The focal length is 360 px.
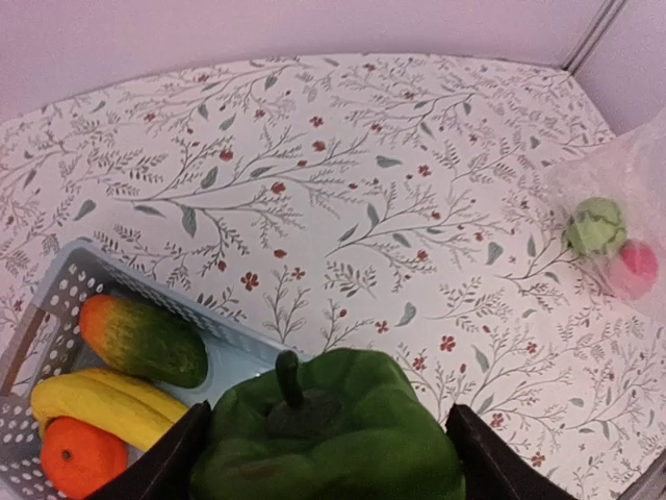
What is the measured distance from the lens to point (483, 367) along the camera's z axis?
1.034 ft

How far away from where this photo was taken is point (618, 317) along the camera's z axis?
0.359m

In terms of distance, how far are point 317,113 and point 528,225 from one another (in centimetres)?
29.7

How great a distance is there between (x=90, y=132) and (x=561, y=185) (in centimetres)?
64.7

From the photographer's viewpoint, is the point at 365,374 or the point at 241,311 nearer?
the point at 365,374

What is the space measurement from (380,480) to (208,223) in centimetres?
31.5

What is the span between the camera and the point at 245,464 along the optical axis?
7.0 centimetres

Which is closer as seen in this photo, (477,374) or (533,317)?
(477,374)

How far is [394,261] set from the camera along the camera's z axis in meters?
0.349

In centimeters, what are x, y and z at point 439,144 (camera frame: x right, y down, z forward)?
(14.0, -12.8, 42.5)

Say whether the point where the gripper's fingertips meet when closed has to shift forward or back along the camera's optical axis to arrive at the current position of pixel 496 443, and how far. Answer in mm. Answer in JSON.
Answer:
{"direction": "back", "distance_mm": 26}

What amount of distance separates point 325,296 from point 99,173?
0.296m

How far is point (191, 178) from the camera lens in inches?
14.14

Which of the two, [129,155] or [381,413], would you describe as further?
[129,155]

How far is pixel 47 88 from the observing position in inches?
14.20

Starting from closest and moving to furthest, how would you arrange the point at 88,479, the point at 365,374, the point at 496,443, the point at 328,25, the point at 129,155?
the point at 496,443, the point at 365,374, the point at 88,479, the point at 129,155, the point at 328,25

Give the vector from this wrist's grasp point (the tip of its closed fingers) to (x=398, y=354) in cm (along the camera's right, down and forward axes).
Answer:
(6.2, 4.9, 21.8)

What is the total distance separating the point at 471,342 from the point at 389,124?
0.277m

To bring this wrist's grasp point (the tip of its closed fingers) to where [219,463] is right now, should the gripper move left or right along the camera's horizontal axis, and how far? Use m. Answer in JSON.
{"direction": "left", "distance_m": 0.027}

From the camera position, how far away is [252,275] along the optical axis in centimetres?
32.5

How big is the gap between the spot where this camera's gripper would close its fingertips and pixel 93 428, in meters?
0.224

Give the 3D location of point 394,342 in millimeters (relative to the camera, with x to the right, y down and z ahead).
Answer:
(60, 89, 316)

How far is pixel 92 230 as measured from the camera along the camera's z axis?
320 mm

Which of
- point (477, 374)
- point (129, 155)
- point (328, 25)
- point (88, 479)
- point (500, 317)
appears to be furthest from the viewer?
point (328, 25)

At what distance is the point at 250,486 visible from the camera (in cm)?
6.5

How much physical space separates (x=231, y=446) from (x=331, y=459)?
0.025 meters

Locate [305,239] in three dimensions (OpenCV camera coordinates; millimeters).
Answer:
(-24, -6, 348)
